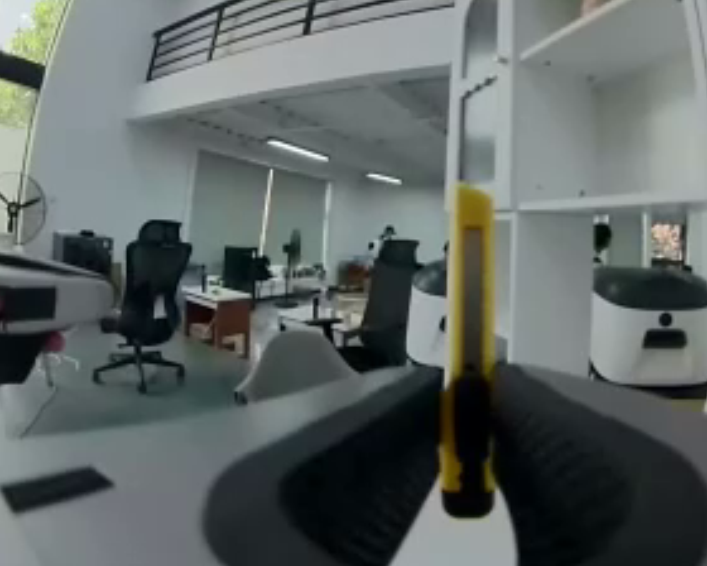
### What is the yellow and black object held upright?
It is a utility knife.

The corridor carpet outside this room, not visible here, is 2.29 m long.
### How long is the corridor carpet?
2.29 m.

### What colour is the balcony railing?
Black.

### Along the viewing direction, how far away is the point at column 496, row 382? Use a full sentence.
As far as I can tell, the point at column 496, row 382 is 0.11 m from the camera.

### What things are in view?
There are office chairs, desks, a gripper holding a utility knife, white shelves, a fan, ceiling lights and a balcony railing.

